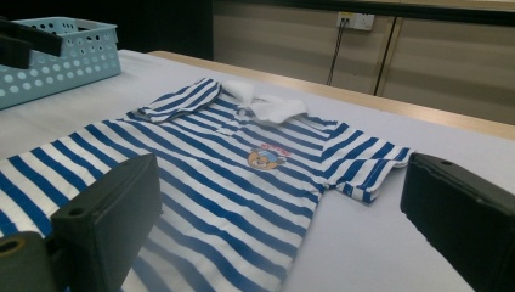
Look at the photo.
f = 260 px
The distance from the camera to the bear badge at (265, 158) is 27.3 cm.
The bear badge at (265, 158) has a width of 3.6 cm.
